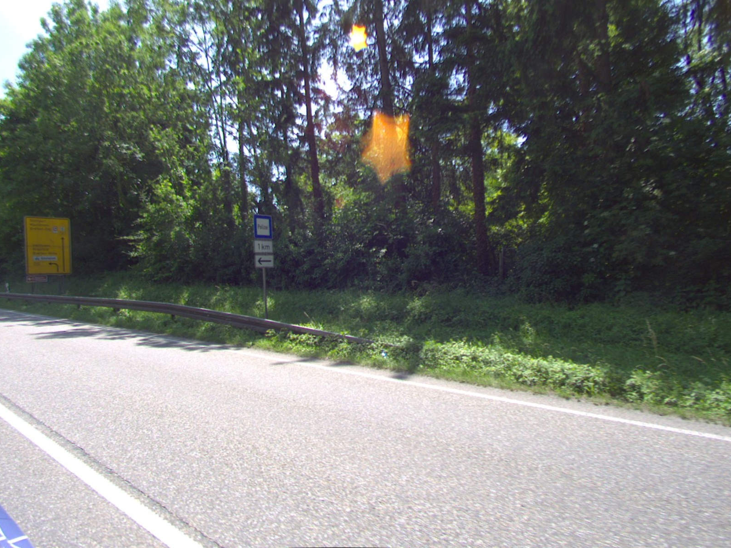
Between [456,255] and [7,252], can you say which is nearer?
[456,255]

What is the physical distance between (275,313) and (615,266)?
9.19 m

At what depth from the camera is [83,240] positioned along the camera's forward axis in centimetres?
3061

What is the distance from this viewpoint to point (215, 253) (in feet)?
64.3

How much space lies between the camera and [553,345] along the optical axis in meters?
8.43

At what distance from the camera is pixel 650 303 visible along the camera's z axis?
9644 millimetres

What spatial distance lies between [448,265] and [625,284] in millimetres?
4442

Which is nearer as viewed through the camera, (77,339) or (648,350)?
(648,350)

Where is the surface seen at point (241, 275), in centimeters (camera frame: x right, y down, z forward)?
(-536, 6, 1940)

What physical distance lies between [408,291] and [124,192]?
76.5 ft

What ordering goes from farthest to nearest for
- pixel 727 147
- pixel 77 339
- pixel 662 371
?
pixel 77 339 > pixel 727 147 > pixel 662 371

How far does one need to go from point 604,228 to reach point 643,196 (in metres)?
0.95

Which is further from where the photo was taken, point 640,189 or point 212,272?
point 212,272

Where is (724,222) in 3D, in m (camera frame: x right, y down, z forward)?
(7.65, -1.08, 10.14)

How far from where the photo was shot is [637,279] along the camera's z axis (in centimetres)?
1013

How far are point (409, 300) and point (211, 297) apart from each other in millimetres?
9156

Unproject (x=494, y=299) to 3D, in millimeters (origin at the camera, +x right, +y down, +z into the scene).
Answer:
(3307, 635, 11968)

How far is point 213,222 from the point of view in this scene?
66.2 feet

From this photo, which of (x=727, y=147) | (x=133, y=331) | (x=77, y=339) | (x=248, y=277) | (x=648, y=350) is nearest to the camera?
(x=648, y=350)

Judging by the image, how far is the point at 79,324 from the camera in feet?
51.5

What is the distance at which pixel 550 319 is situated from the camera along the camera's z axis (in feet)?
30.4

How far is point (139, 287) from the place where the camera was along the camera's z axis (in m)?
22.1

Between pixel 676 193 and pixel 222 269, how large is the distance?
51.9 feet
